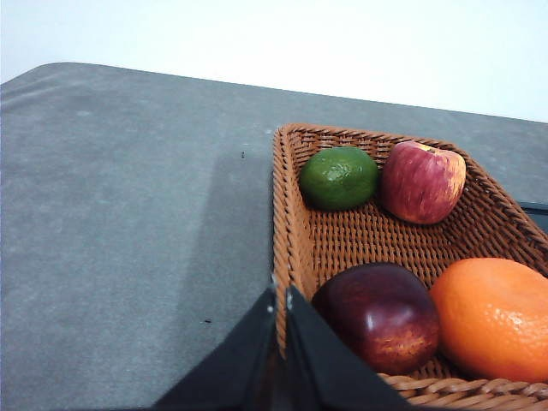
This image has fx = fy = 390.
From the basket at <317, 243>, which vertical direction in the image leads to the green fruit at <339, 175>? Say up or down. up
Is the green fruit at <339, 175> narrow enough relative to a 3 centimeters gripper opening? no
